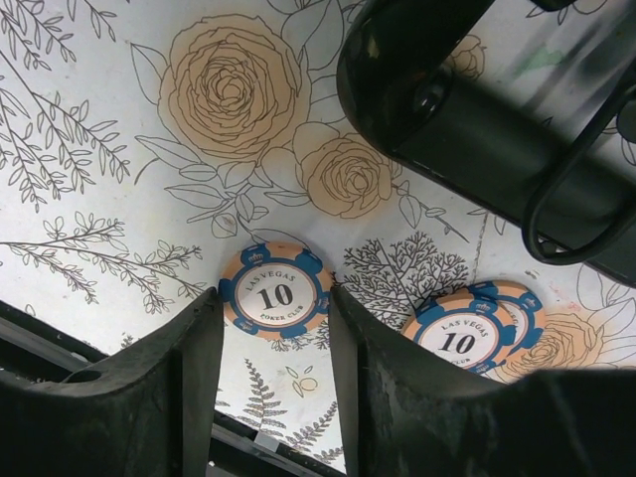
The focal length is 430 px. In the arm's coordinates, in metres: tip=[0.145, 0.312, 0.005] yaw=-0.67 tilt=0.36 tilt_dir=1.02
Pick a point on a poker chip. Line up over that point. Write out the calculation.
Poker chip: at (275, 282)
Where the gripper would land: (276, 296)
Error right in the picture ≈ 0.000 m
Error up in the picture ≈ 0.008 m
Picture right, in the arm's axes = (cos(yaw), sin(yaw)) = (cos(-0.67), sin(-0.67)) = (0.784, -0.621)
Picture up, in the arm's axes = (-sin(yaw), cos(yaw)) = (0.621, 0.784)
Move = error right × picture right + error up × picture up = 0.000 × (0.784, -0.621) + 0.008 × (0.621, 0.784) = (0.005, 0.006) m
Target = tip + move = (0.145, 0.312) + (0.005, 0.006) = (0.150, 0.318) m
Distance to move = √(0.005² + 0.006²) = 0.008 m
Lined up before moving (within 0.02 m)? 0.008 < 0.02, so yes
